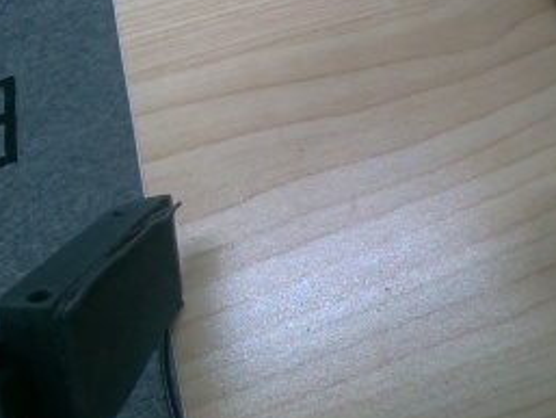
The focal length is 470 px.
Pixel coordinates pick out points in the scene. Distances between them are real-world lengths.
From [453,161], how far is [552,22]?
5.5 cm

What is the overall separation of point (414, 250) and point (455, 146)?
0.029 meters

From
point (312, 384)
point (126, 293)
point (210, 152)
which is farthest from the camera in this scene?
point (210, 152)

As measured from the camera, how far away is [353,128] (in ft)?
0.381

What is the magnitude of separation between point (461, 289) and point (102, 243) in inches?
2.78

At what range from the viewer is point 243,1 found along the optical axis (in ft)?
0.450

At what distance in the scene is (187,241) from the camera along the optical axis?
4.35 inches

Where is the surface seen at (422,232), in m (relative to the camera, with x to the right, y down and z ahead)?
(0.033, 0.005, 0.104)

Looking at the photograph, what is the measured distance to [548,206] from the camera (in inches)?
4.00

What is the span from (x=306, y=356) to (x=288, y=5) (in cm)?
9.7

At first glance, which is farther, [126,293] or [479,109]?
[479,109]

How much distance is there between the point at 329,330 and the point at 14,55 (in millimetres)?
1062

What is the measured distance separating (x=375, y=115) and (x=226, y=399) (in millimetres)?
73

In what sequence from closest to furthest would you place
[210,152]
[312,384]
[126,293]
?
[126,293] → [312,384] → [210,152]

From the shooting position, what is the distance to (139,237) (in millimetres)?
78

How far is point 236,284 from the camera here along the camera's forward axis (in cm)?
10.5

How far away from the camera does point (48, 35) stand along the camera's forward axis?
38.39 inches

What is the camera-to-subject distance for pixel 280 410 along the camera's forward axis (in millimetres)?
94

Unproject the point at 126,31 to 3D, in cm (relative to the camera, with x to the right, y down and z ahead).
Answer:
(-4.3, -5.1, 13.8)

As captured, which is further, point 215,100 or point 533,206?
point 215,100

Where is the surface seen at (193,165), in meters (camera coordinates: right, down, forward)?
(-0.020, -0.011, 0.118)

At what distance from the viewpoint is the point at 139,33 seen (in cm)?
13.7

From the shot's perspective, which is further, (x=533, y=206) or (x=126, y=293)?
(x=533, y=206)
